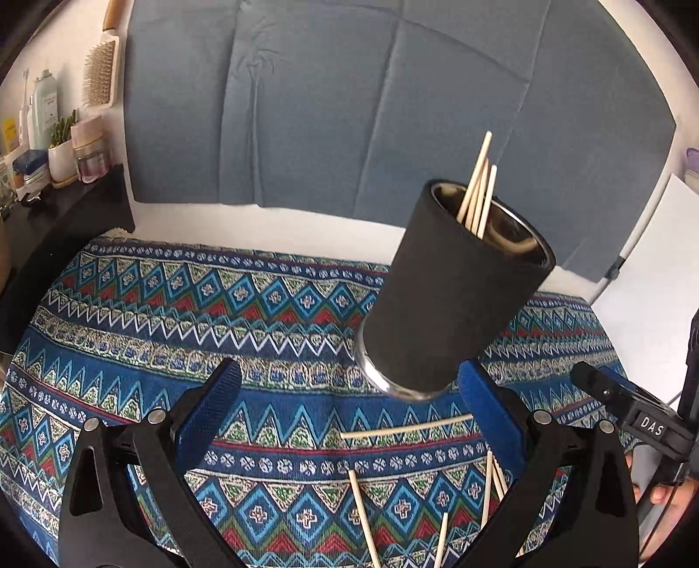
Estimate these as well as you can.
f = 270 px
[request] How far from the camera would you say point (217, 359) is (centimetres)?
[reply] 21.2 cm
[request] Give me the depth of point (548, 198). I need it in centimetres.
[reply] 38.0 cm
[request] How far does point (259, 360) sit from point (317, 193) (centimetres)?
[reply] 26.0 cm
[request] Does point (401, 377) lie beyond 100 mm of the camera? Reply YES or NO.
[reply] YES
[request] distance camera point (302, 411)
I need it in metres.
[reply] 0.198 m
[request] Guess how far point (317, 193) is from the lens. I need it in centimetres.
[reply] 38.2 cm
